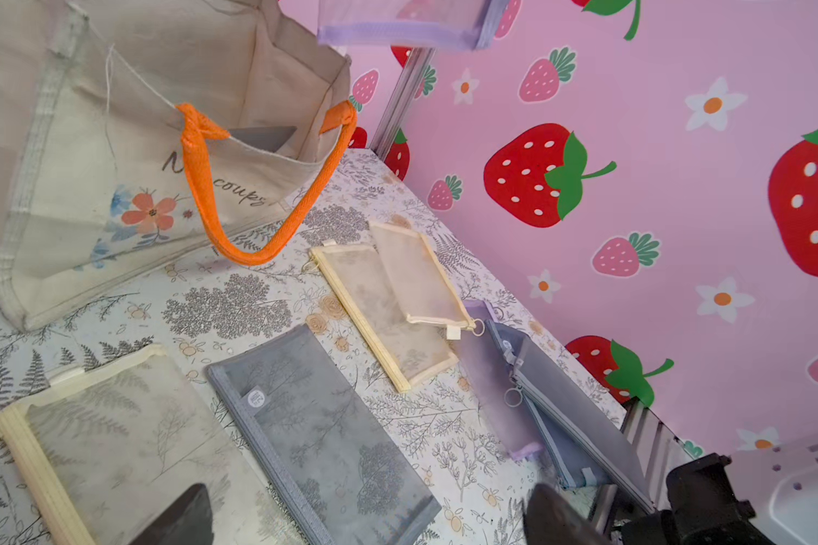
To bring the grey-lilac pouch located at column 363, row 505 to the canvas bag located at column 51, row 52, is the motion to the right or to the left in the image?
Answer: Left.
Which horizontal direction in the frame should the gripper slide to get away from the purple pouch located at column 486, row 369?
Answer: Left.
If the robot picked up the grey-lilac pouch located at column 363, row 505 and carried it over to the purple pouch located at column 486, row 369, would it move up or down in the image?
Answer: Up.
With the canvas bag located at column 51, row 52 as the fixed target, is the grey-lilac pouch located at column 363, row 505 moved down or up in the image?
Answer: Up.
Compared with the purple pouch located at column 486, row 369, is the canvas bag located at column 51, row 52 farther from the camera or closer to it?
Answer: Closer.
